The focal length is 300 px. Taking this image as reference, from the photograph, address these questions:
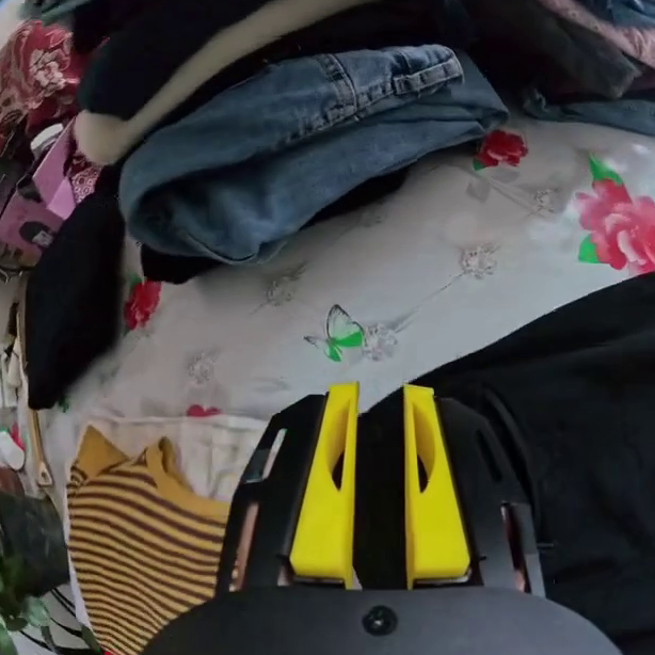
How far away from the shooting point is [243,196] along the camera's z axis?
0.759ft

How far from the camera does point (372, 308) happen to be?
29.0 centimetres

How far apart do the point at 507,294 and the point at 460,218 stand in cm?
9.9

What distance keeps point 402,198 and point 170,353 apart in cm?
33.2

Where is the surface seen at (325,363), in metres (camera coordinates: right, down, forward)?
(-0.002, 0.034, 0.288)

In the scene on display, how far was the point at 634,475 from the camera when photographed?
148mm

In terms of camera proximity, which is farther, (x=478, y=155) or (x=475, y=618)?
(x=478, y=155)

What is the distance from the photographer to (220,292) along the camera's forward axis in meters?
0.36

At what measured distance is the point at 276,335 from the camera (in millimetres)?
315

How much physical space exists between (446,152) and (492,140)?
6.7 centimetres

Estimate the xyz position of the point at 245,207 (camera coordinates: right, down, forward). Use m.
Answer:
(-0.066, -0.095, 0.230)

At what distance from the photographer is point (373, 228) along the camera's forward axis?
1.044 ft

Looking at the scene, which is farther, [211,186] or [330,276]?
[330,276]

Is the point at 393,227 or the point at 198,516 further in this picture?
the point at 393,227

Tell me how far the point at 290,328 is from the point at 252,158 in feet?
0.54

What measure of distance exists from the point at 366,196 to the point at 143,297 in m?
0.34

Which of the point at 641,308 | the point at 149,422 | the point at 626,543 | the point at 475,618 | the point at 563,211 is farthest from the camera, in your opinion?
the point at 149,422

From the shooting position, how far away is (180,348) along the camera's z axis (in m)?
0.36

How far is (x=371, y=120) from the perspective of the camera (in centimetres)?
22.5

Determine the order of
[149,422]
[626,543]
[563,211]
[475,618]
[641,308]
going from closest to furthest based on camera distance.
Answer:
[475,618], [626,543], [641,308], [563,211], [149,422]

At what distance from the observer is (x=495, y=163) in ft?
0.99

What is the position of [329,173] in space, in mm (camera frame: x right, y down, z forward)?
(-3, -127, 236)

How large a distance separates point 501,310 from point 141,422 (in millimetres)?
432
